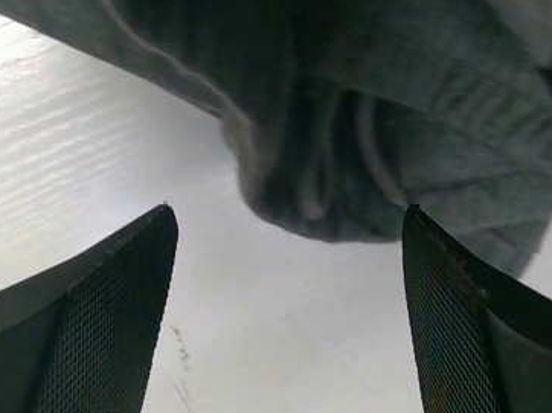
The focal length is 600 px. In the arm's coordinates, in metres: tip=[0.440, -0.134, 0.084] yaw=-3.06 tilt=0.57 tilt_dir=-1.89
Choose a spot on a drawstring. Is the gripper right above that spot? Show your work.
Drawstring: pixel (369, 150)
Spot straight below the gripper: (272, 187)
Gap right in the picture ≈ 0.031 m
Gap up in the picture ≈ 0.004 m
Picture right, in the arm's axes = (cos(yaw), sin(yaw)) = (cos(-3.06), sin(-3.06)) = (-0.997, -0.082)
Picture up, in the arm's axes = (-sin(yaw), cos(yaw)) = (0.082, -0.997)
Move = gap right × picture right + gap up × picture up = 0.031 × (-0.997, -0.082) + 0.004 × (0.082, -0.997) = (-0.031, -0.007) m
Goal = tip + move = (0.440, -0.134) + (-0.031, -0.007) = (0.409, -0.141) m
Length of the move = √((-0.031)² + (-0.007)²) = 0.032 m
Lined up (within 0.02 m)? 0.032 ≥ 0.02, so no
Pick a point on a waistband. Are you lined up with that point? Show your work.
Waistband: pixel (482, 124)
Spot straight below the gripper: (272, 187)
Gap right in the picture ≈ 0.065 m
Gap up in the picture ≈ 0.012 m
Picture right, in the arm's axes = (cos(yaw), sin(yaw)) = (cos(-3.06), sin(-3.06)) = (-0.997, -0.082)
Picture up, in the arm's axes = (-sin(yaw), cos(yaw)) = (0.082, -0.997)
Move = gap right × picture right + gap up × picture up = 0.065 × (-0.997, -0.082) + 0.012 × (0.082, -0.997) = (-0.064, -0.017) m
Goal = tip + move = (0.440, -0.134) + (-0.064, -0.017) = (0.376, -0.151) m
Length of the move = √((-0.064)² + (-0.017)²) = 0.066 m
Lined up (within 0.02 m)? 0.066 ≥ 0.02, so no
